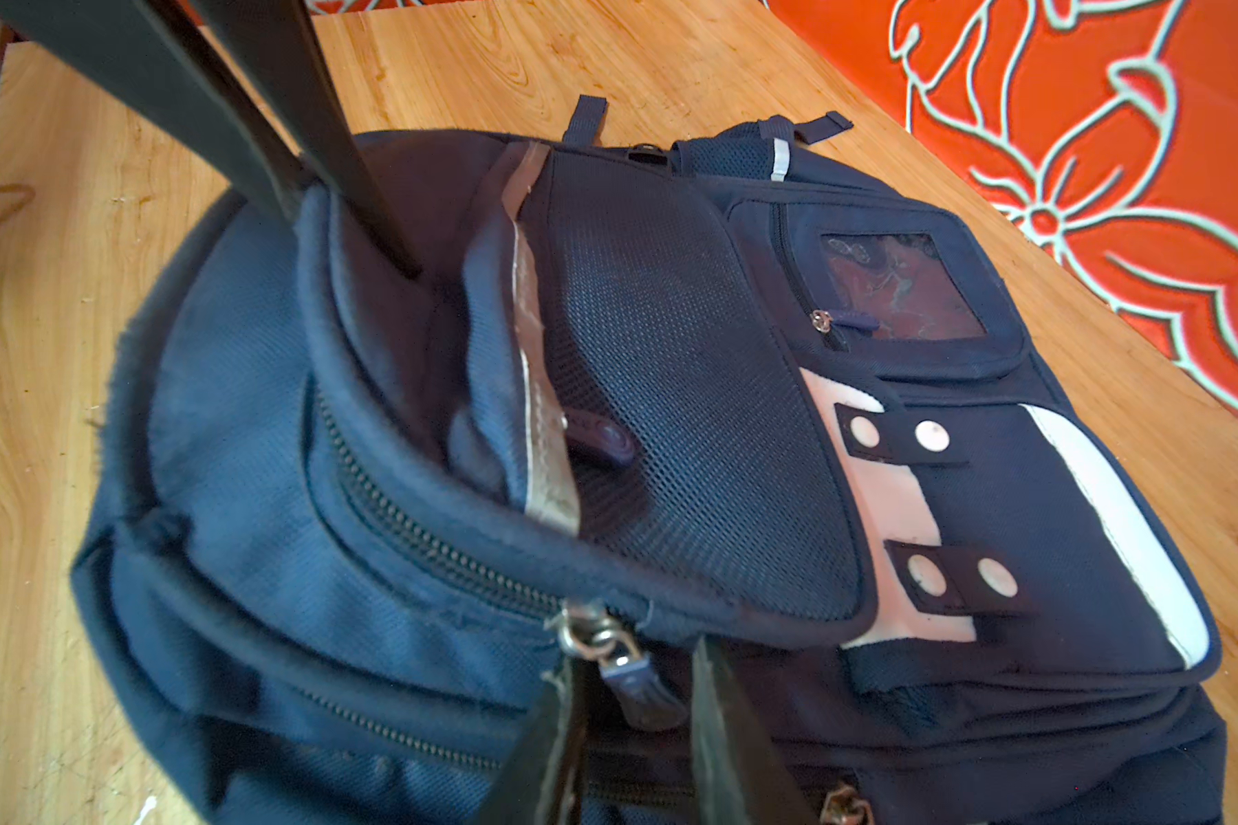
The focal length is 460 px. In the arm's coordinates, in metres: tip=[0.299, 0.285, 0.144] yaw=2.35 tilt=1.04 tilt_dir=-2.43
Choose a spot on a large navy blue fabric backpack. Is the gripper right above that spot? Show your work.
Large navy blue fabric backpack: pixel (428, 606)
Where the gripper would land: (634, 661)
Gap right in the picture ~ -0.038 m
Gap up in the picture ~ 0.007 m
Picture right, in the arm's axes = (cos(yaw), sin(yaw)) = (cos(2.35), sin(2.35)) = (-0.703, 0.711)
Picture up, in the arm's axes = (-sin(yaw), cos(yaw)) = (-0.711, -0.703)
Move = gap right * picture right + gap up * picture up = -0.038 * (-0.703, 0.711) + 0.007 * (-0.711, -0.703) = (0.022, -0.032) m
Target = tip + move = (0.299, 0.285) + (0.022, -0.032) = (0.321, 0.253) m
Distance to move = sqrt(0.022**2 + (-0.032)**2) = 0.039 m
Lined up (within 0.02 m)? 0.039 >= 0.02, so no
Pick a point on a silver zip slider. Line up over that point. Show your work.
Silver zip slider: pixel (597, 640)
Where the gripper would land: (634, 661)
Gap right in the picture ~ -0.009 m
Gap up in the picture ~ 0.003 m
Picture right, in the arm's axes = (cos(yaw), sin(yaw)) = (cos(2.35), sin(2.35)) = (-0.703, 0.711)
Picture up, in the arm's axes = (-sin(yaw), cos(yaw)) = (-0.711, -0.703)
Move = gap right * picture right + gap up * picture up = -0.009 * (-0.703, 0.711) + 0.003 * (-0.711, -0.703) = (0.004, -0.009) m
Target = tip + move = (0.299, 0.285) + (0.004, -0.009) = (0.303, 0.276) m
Distance to move = sqrt(0.004**2 + (-0.009)**2) = 0.010 m
Lined up already (within 0.02 m)? 0.010 < 0.02, so yes
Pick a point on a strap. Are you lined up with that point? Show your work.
Strap: pixel (588, 115)
Where the gripper would land: (634, 661)
Gap right in the picture ~ -0.028 m
Gap up in the picture ~ 0.414 m
Picture right, in the arm's axes = (cos(yaw), sin(yaw)) = (cos(2.35), sin(2.35)) = (-0.703, 0.711)
Picture up, in the arm's axes = (-sin(yaw), cos(yaw)) = (-0.711, -0.703)
Move = gap right * picture right + gap up * picture up = -0.028 * (-0.703, 0.711) + 0.414 * (-0.711, -0.703) = (-0.275, -0.311) m
Target = tip + move = (0.299, 0.285) + (-0.275, -0.311) = (0.024, -0.026) m
Distance to move = sqrt((-0.275)**2 + (-0.311)**2) = 0.415 m
Lined up (within 0.02 m)? 0.415 >= 0.02, so no
